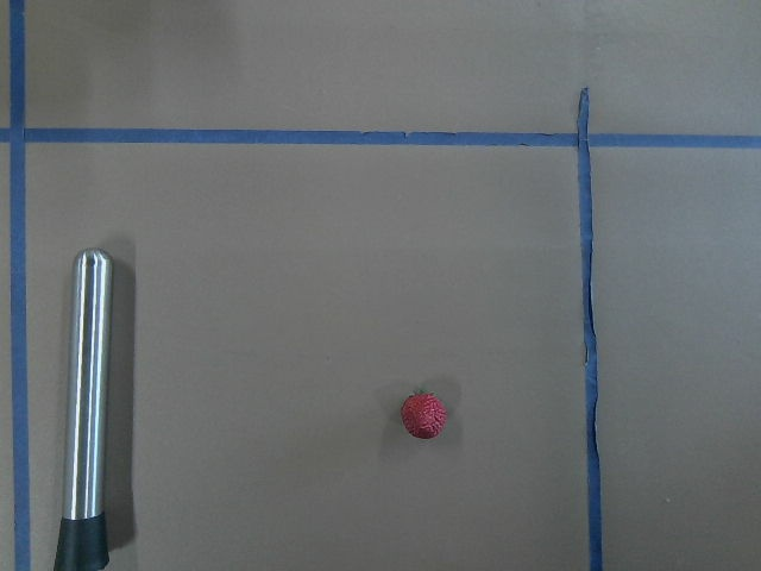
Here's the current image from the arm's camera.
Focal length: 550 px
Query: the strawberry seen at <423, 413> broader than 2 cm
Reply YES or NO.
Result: YES
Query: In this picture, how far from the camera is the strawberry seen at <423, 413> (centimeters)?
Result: 36.7 cm
